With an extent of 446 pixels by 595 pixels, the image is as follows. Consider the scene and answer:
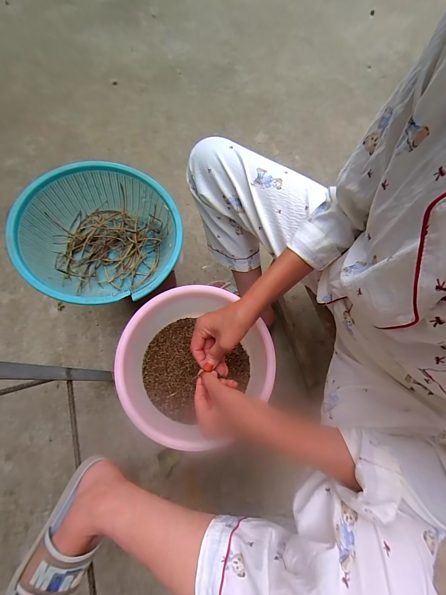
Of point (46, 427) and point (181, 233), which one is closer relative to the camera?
point (181, 233)

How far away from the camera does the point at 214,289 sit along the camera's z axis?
524mm

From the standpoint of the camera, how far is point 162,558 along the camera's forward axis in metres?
0.359

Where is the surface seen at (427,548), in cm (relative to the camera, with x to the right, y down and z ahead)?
(22.4, 27.5, 29.7)

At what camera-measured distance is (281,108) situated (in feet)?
3.593

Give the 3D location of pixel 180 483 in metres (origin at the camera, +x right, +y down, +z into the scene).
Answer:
(-0.113, 0.496, 0.724)

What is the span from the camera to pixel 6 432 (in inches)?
29.46

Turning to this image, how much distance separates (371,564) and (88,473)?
1.525ft

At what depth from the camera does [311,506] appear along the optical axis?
12.97 inches

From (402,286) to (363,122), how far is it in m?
1.088

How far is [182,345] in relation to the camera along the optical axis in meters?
0.563

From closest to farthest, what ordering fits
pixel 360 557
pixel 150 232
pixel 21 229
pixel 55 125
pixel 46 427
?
1. pixel 360 557
2. pixel 21 229
3. pixel 150 232
4. pixel 46 427
5. pixel 55 125

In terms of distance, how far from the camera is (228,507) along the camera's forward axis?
2.308 feet

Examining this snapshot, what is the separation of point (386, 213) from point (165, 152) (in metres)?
0.963

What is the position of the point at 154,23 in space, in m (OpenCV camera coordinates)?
(-0.296, -1.174, 1.166)

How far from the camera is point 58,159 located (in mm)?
1007

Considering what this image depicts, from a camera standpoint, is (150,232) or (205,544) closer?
(205,544)

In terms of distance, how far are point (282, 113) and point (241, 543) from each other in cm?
131.2

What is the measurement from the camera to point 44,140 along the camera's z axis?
1.011m

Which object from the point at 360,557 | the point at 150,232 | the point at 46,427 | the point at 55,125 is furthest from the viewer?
the point at 55,125

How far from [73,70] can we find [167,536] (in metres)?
1.485

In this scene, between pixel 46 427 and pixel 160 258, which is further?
pixel 46 427

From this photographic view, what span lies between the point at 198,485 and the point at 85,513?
0.356 m
